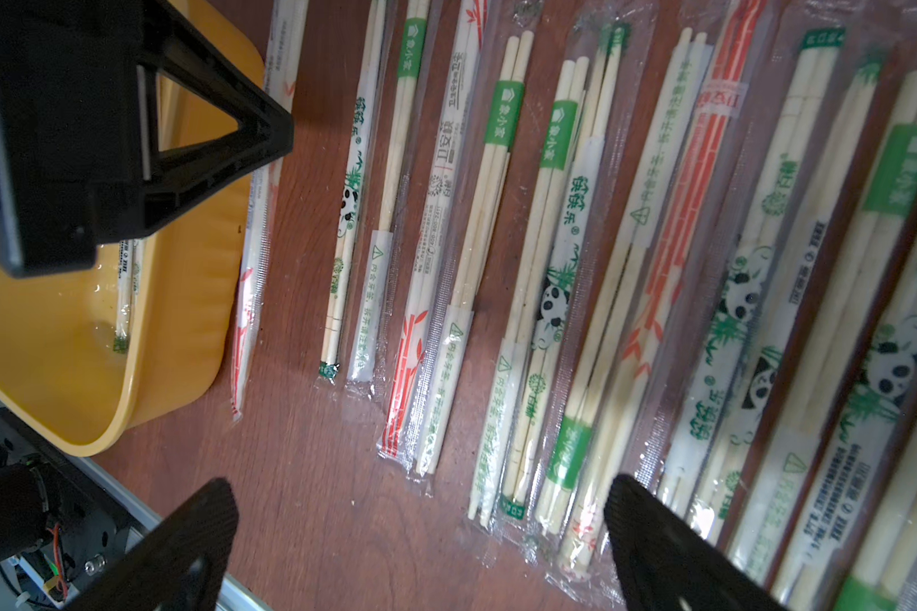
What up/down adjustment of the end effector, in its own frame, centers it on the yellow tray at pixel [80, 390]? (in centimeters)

Down by 7.6 cm

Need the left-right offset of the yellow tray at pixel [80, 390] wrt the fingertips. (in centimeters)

Left by 22.5 cm

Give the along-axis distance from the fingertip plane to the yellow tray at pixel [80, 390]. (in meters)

0.125 m

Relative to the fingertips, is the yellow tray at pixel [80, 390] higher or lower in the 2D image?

Higher

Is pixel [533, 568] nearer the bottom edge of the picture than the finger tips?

Yes

